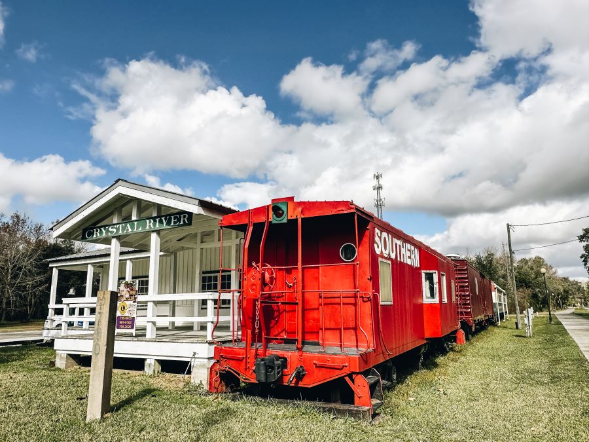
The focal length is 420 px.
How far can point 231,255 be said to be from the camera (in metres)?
12.0

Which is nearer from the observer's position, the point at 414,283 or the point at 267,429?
the point at 267,429

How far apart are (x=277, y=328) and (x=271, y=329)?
12cm

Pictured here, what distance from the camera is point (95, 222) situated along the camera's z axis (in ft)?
37.7

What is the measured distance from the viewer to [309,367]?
219 inches

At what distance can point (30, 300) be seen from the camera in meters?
36.1

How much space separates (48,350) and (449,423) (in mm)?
12635

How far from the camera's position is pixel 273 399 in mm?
6027

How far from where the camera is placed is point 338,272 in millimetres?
6602

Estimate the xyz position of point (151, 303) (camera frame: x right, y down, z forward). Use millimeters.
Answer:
(-3030, 1747, 8875)

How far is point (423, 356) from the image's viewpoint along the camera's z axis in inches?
412

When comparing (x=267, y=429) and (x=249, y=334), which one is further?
(x=249, y=334)

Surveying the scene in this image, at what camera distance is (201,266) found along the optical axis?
13.0 meters

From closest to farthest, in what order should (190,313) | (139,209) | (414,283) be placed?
(414,283)
(139,209)
(190,313)

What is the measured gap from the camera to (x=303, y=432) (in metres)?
4.87

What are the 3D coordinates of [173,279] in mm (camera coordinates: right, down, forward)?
(-3860, 1883, 13391)

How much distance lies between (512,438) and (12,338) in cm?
1888

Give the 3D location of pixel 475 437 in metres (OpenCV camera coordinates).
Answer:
(2.11, 2.51, 4.88)

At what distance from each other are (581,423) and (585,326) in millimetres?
21310

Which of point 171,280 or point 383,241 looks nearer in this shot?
point 383,241

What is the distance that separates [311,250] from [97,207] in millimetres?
6423

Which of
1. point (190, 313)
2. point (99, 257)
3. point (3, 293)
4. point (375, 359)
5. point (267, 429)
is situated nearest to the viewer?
point (267, 429)

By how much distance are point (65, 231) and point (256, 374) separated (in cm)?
831
